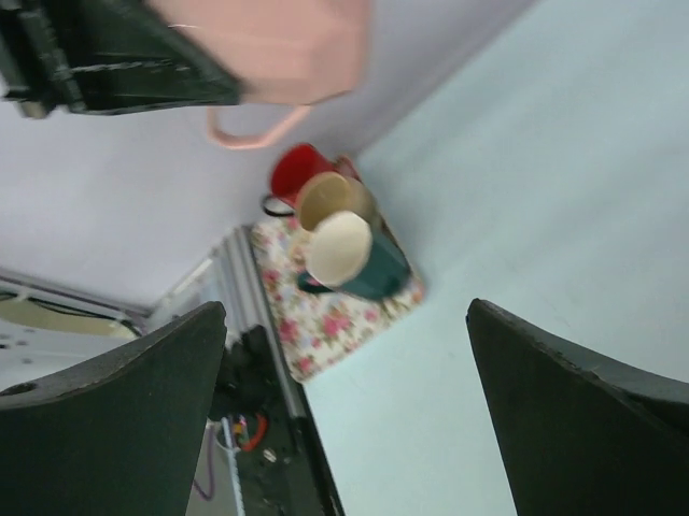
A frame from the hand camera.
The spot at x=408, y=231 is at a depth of 0.54 m.
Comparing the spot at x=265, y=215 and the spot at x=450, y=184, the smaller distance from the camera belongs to the spot at x=450, y=184.
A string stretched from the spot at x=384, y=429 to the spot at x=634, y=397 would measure 0.44 m.
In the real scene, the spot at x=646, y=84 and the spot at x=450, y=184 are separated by 0.23 m, point to point.
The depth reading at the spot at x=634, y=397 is 0.06 m.
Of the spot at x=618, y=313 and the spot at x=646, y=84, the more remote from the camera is the spot at x=646, y=84.
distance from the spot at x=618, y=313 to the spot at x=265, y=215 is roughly 0.54 m
